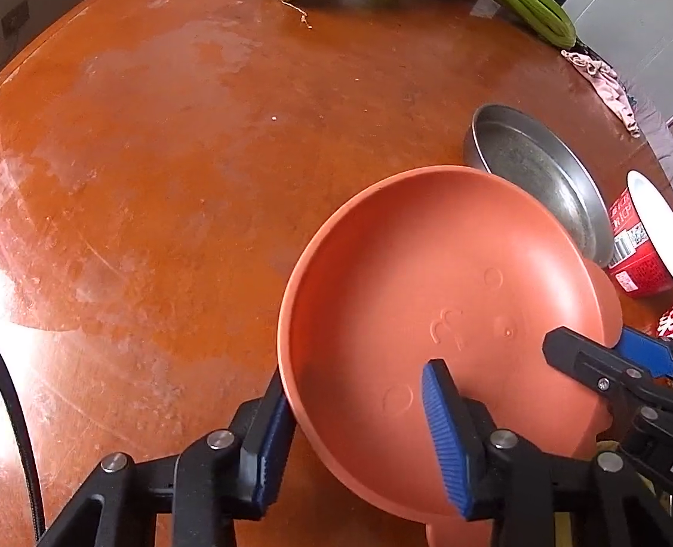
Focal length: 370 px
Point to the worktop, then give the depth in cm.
(119, 255), 12.9 centimetres
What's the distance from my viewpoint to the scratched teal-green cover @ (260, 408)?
I can't find the scratched teal-green cover in this picture.
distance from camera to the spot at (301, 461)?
about 11.8 centimetres
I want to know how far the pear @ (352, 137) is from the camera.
I can't answer that: there isn't a pear in the photo.
